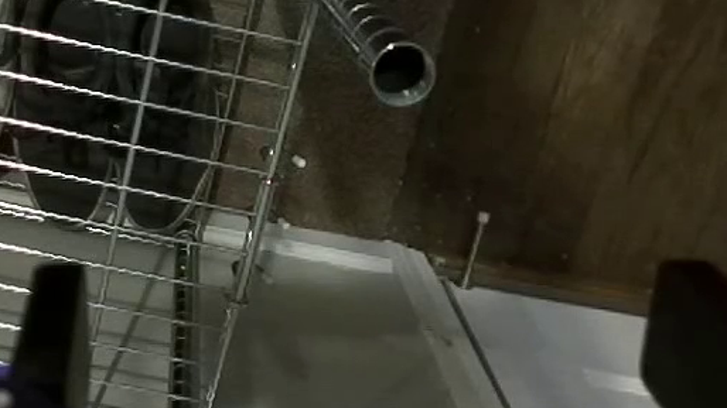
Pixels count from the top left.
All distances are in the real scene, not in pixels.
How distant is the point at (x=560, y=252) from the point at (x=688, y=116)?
0.7 feet

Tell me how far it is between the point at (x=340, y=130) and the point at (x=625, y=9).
1.1 feet

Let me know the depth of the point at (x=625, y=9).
4.1 feet

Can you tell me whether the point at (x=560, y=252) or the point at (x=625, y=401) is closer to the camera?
the point at (x=625, y=401)

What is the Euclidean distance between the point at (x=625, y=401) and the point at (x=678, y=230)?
1.0 feet

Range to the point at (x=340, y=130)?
4.0 feet

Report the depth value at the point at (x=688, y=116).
4.3 feet

